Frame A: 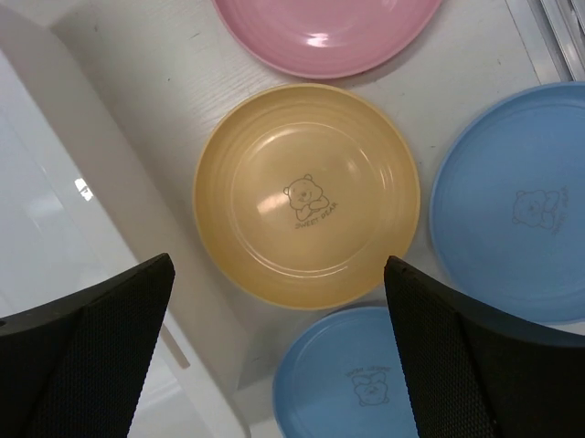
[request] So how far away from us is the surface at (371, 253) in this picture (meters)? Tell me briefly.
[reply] Roughly 0.333 meters from the viewpoint.
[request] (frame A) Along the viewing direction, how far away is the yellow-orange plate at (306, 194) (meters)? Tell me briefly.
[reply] Roughly 0.333 meters from the viewpoint.
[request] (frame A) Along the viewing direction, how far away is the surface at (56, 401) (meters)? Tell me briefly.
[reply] 0.076 meters or so.
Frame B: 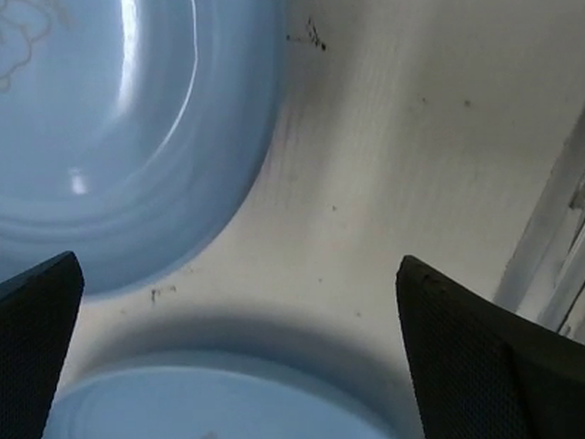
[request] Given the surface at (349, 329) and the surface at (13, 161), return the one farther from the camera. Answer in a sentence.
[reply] The surface at (349, 329) is the more distant one.
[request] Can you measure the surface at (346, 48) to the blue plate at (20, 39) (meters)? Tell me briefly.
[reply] Approximately 0.104 meters.
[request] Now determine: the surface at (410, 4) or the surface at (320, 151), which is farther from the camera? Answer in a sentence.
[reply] The surface at (320, 151) is farther.
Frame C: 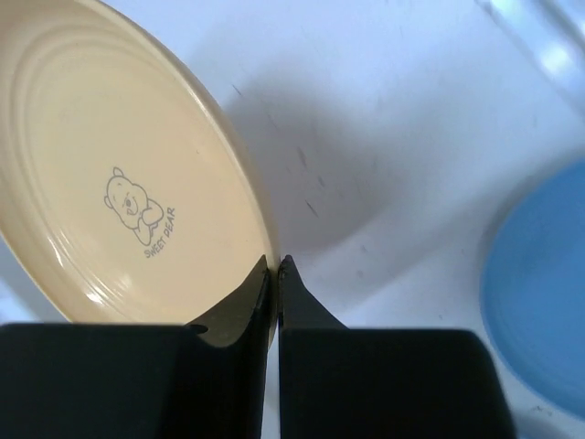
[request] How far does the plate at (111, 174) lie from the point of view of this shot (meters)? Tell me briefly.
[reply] Depth: 0.184 meters.
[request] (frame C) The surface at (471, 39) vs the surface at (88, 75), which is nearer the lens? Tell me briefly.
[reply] the surface at (88, 75)
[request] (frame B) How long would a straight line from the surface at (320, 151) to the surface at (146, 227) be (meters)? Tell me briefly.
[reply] Somewhere around 0.066 meters.
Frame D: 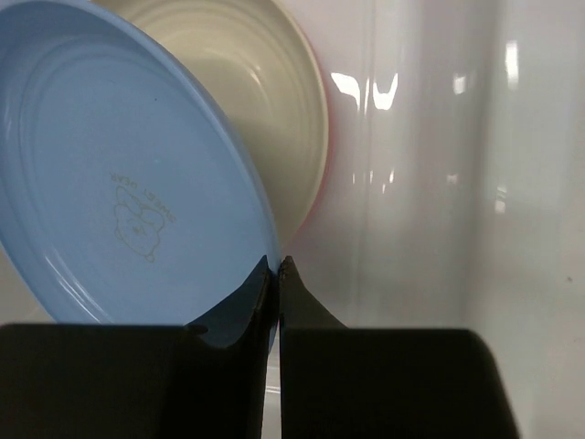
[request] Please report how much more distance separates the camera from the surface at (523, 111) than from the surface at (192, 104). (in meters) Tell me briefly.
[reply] Around 0.080 meters, I think.
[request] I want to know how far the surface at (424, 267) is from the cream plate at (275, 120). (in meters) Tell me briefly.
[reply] ~0.147 meters
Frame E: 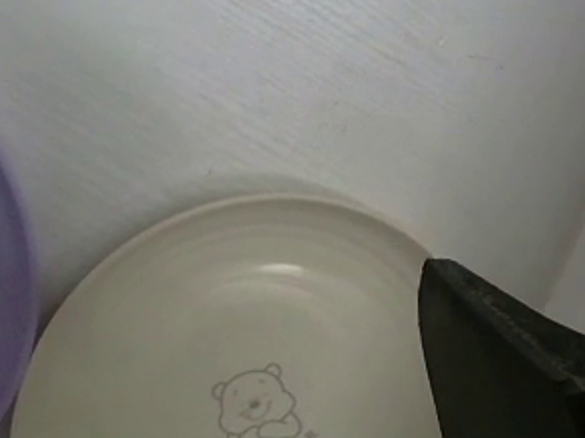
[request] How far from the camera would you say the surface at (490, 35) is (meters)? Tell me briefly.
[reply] Approximately 0.328 meters.
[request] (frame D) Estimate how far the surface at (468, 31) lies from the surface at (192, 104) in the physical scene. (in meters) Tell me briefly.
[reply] Approximately 0.190 meters.
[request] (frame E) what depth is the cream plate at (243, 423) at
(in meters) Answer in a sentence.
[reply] That's 0.329 meters.
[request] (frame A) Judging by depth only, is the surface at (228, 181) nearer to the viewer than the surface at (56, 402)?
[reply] no
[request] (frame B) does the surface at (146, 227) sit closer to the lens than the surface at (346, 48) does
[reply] no
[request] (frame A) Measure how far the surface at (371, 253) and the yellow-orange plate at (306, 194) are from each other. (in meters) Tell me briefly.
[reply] Around 0.082 meters.
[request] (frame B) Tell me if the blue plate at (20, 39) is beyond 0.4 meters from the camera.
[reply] no
